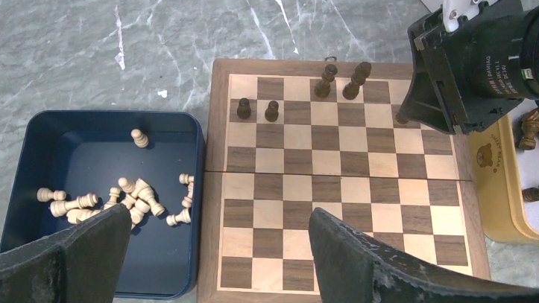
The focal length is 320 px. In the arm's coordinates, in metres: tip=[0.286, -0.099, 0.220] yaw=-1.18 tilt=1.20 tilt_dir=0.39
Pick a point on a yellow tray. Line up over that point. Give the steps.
Yellow tray: at (508, 228)
Where the gripper would land: (228, 248)
Error right in the picture ≈ 0.279 m
Error up in the picture ≈ 0.020 m
Picture right, in the arm's axes = (cos(yaw), sin(yaw)) = (cos(-1.18), sin(-1.18)) = (0.381, -0.925)
Picture up, in the arm's axes = (-sin(yaw), cos(yaw)) = (0.925, 0.381)
Move = error right × picture right + error up × picture up = 0.279 × (0.381, -0.925) + 0.020 × (0.925, 0.381) = (0.125, -0.250) m
Goal = tip + move = (0.286, -0.099) + (0.125, -0.250) = (0.411, -0.349) m
Distance to move = √(0.125² + (-0.250)²) = 0.280 m
Lined up before moving (within 0.02 m)? 0.280 ≥ 0.02, so no
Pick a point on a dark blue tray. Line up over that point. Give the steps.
Dark blue tray: at (80, 153)
Where the gripper would land: (228, 248)
Error right in the picture ≈ -0.180 m
Error up in the picture ≈ 0.112 m
Picture right, in the arm's axes = (cos(yaw), sin(yaw)) = (cos(-1.18), sin(-1.18)) = (0.381, -0.925)
Picture up, in the arm's axes = (-sin(yaw), cos(yaw)) = (0.925, 0.381)
Move = error right × picture right + error up × picture up = -0.180 × (0.381, -0.925) + 0.112 × (0.925, 0.381) = (0.035, 0.209) m
Goal = tip + move = (0.286, -0.099) + (0.035, 0.209) = (0.321, 0.110) m
Distance to move = √(0.035² + 0.209²) = 0.212 m
Lined up before moving (within 0.02 m)? 0.212 ≥ 0.02, so no
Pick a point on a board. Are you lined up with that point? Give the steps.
Board: at (361, 166)
Where the gripper would land: (228, 248)
Error right in the picture ≈ 0.143 m
Error up in the picture ≈ 0.087 m
Picture right, in the arm's axes = (cos(yaw), sin(yaw)) = (cos(-1.18), sin(-1.18)) = (0.381, -0.925)
Picture up, in the arm's axes = (-sin(yaw), cos(yaw)) = (0.925, 0.381)
Move = error right × picture right + error up × picture up = 0.143 × (0.381, -0.925) + 0.087 × (0.925, 0.381) = (0.135, -0.099) m
Goal = tip + move = (0.286, -0.099) + (0.135, -0.099) = (0.421, -0.198) m
Distance to move = √(0.135² + (-0.099)²) = 0.167 m
Lined up (within 0.02 m)? 0.167 ≥ 0.02, so no
